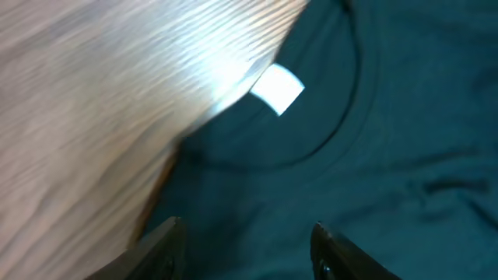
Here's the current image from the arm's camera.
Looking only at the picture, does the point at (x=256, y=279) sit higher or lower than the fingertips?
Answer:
lower
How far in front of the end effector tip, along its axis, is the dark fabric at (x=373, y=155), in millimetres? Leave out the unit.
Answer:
139
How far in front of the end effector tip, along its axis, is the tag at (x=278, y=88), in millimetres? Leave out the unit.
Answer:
139
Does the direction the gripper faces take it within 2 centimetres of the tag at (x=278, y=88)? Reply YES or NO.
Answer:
NO
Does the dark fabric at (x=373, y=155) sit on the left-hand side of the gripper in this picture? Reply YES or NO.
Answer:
NO
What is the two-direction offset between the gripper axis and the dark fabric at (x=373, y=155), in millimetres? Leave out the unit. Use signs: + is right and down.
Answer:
(119, 46)
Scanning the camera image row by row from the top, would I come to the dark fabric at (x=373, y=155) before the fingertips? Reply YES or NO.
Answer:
YES
